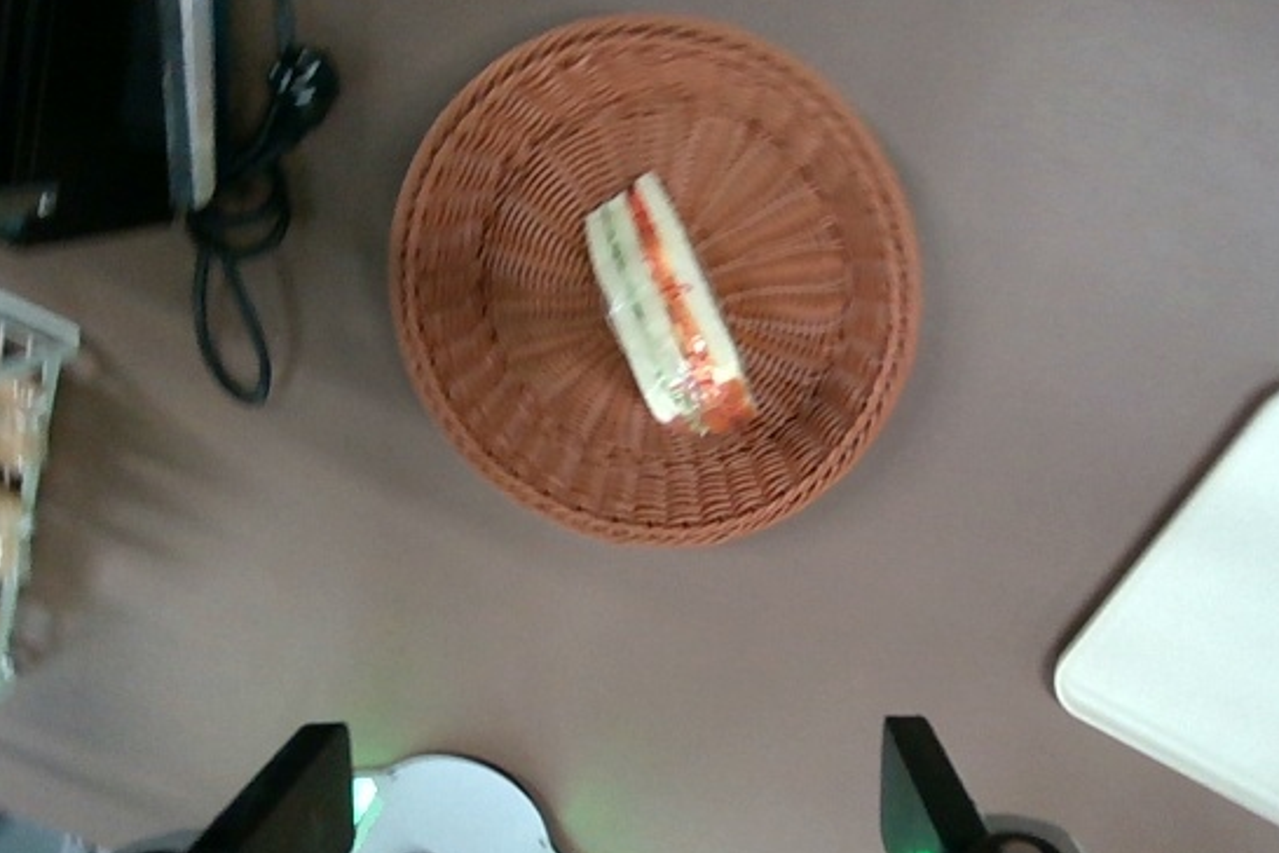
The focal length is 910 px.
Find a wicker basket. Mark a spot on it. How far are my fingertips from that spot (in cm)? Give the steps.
Where the fingertips would meet: pixel (667, 720), depth: about 16.3 cm
Wicker basket: pixel (483, 359), depth: about 55.1 cm
Forward = object depth - fingertip depth = 55.1 - 16.3 = 38.8 cm
Right of the fingertips: about -14.0 cm
Down from the fingertips: about -9.4 cm
Total distance = sqrt(forward^2 + right^2 + down^2) = sqrt(38.8^2 + (-14.0)^2 + (-9.4)^2) = 42.3 cm
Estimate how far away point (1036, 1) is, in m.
0.48
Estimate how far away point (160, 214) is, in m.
0.55
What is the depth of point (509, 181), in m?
0.53
